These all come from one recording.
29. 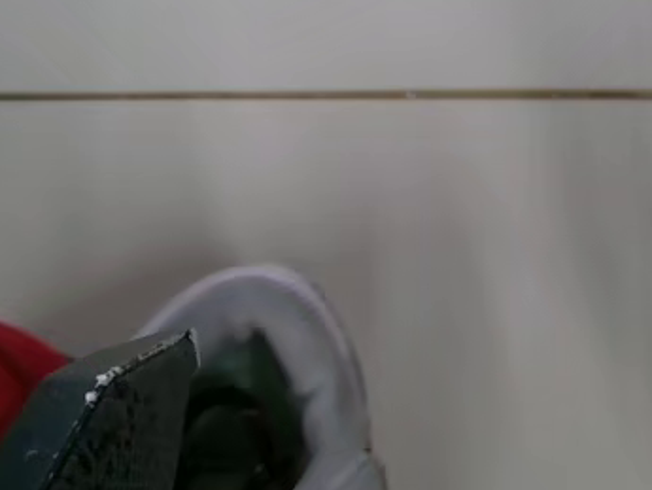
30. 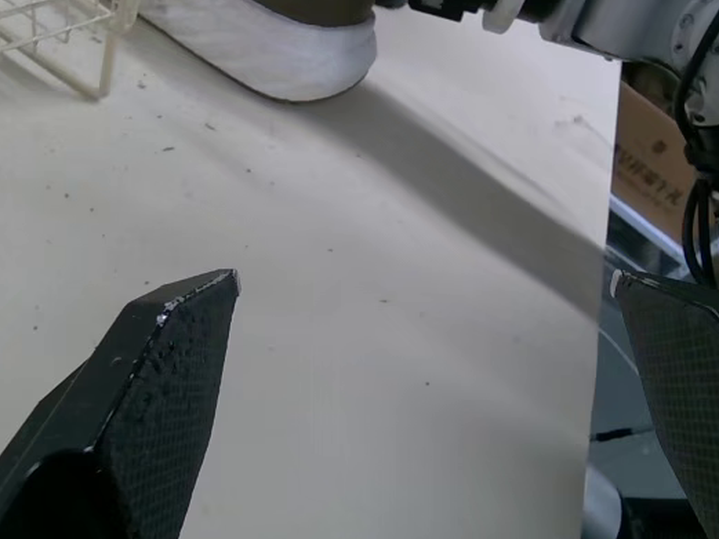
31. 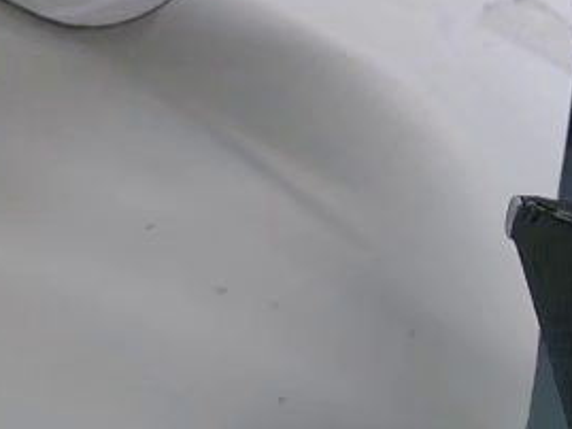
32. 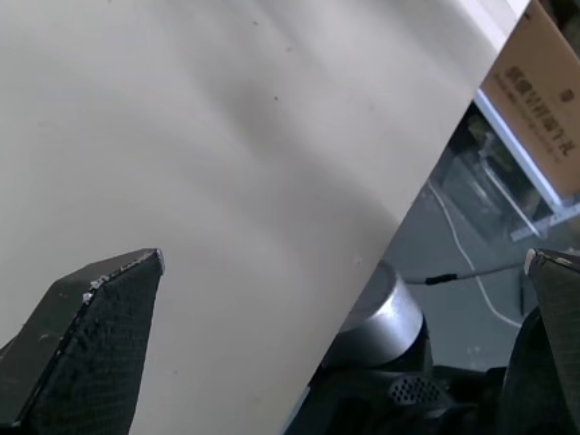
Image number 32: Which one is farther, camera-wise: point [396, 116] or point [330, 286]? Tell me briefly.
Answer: For point [396, 116] versus point [330, 286], the deeper object is point [396, 116].
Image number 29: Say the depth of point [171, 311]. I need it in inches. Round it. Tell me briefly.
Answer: The depth at point [171, 311] is 6 inches.
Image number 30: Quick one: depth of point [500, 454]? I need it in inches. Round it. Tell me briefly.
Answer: Looking through the camera, point [500, 454] is about 7 inches away.
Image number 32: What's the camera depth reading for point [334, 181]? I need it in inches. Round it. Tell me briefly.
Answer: The camera is separated from point [334, 181] by 7 inches.
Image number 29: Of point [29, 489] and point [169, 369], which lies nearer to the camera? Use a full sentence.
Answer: For point [29, 489] versus point [169, 369], closer to the camera is point [29, 489].
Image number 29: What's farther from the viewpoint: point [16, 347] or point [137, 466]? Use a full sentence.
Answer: Of the pair point [16, 347] and point [137, 466], the one farther out is point [16, 347].
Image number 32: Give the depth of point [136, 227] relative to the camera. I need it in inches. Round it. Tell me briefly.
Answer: The camera is separated from point [136, 227] by 5 inches.
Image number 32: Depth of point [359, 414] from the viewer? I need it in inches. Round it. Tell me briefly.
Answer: Measured from the camera, point [359, 414] is 11 inches away.
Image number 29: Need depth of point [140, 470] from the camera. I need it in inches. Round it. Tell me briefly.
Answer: From the lens, point [140, 470] is about 3 inches away.
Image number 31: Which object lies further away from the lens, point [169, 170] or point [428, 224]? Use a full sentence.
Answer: Between point [428, 224] and point [169, 170], the one that lies farther from the camera is point [428, 224].
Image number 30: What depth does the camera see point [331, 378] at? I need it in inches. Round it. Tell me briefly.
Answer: Judging by eye, point [331, 378] is 7 inches from the camera.
